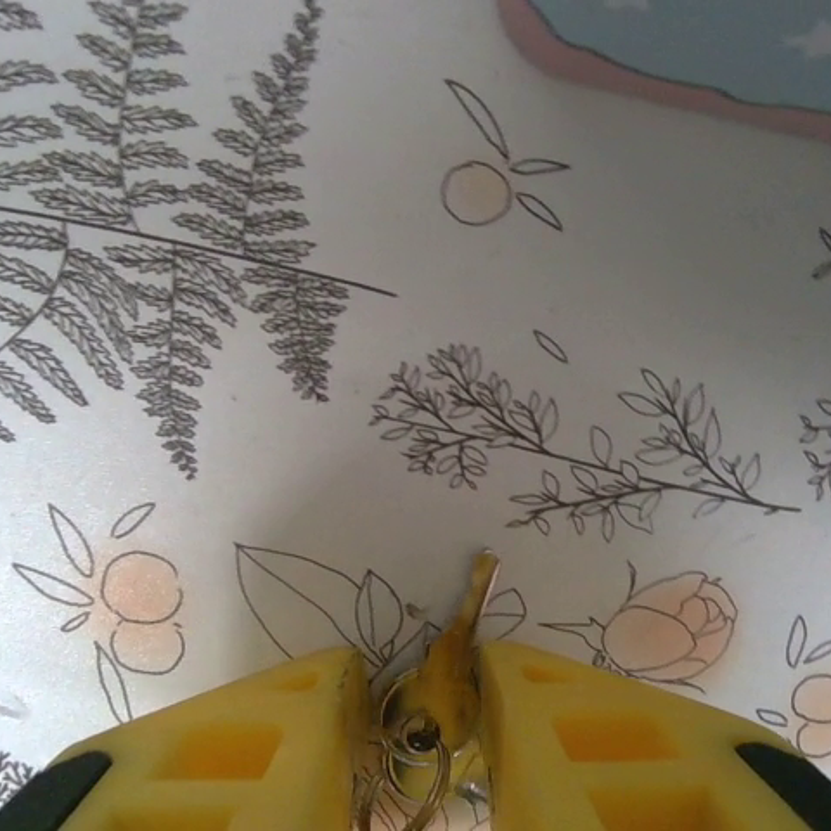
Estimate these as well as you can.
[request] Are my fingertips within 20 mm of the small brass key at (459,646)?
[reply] yes
